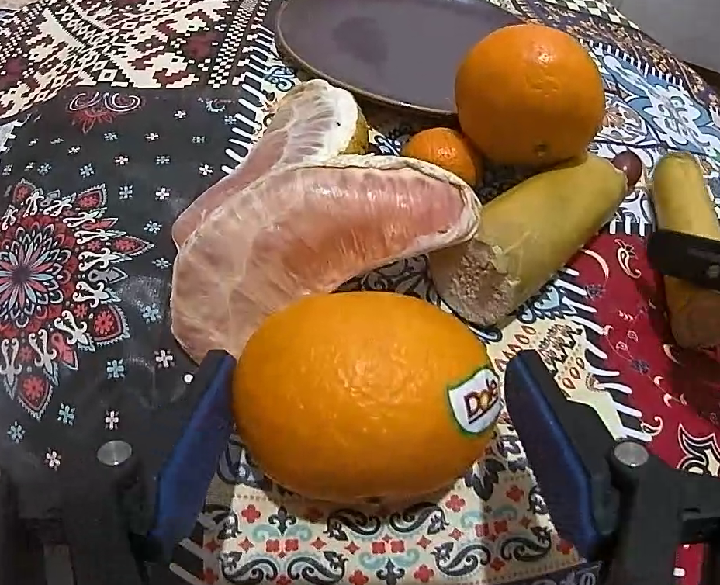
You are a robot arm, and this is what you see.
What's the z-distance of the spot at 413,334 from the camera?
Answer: 9.7 centimetres.
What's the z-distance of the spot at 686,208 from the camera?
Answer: 17.8 centimetres.
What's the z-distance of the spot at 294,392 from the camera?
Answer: 9.1 centimetres.
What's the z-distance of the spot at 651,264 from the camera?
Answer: 19.2 centimetres.
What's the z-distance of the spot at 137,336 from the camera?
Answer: 14.0 centimetres.
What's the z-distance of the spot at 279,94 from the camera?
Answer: 22.8 centimetres.
